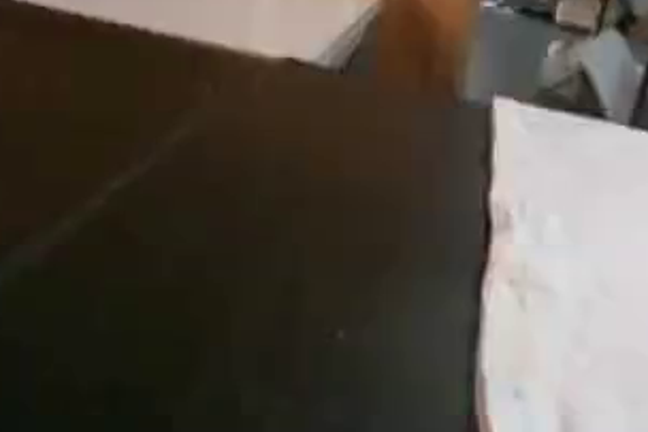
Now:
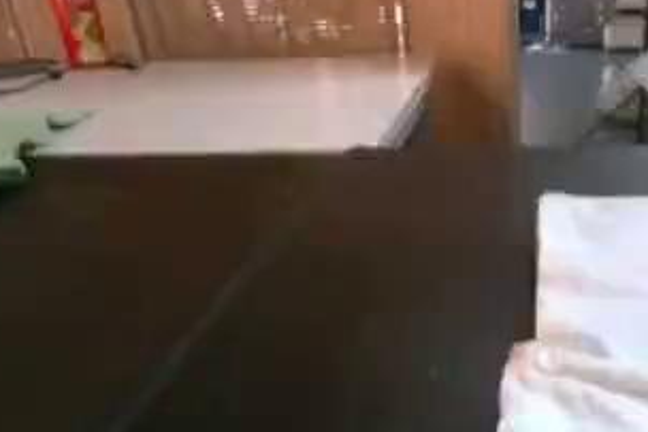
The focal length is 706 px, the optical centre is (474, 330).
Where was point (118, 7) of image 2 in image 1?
out of view
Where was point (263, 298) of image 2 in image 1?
[147, 203]
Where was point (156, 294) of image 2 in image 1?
[13, 170]
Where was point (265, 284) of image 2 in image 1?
[153, 186]
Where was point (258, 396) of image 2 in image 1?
[119, 320]
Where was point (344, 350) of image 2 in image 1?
[234, 282]
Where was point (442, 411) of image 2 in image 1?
[338, 377]
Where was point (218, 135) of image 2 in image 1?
[129, 4]
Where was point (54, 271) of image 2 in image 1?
out of view
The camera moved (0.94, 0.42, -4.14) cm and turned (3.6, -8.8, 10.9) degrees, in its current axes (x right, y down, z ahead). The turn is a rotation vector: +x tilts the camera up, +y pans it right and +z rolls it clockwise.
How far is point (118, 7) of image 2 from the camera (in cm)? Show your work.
Same point in image 1: out of view, so can't triangulate
Estimated depth ≈ 127.1 cm
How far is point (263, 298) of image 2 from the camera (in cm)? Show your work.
Same point in image 1: (147, 203)
Lens distortion: small
Corrected for the turn = (147, 203) rotated by (-3.6, 8.8, -10.9) degrees = (259, 304)
Parallax in y = 304 - 298 = 6 px, too small to triangulate
Estimated depth ≈ 41.4 cm
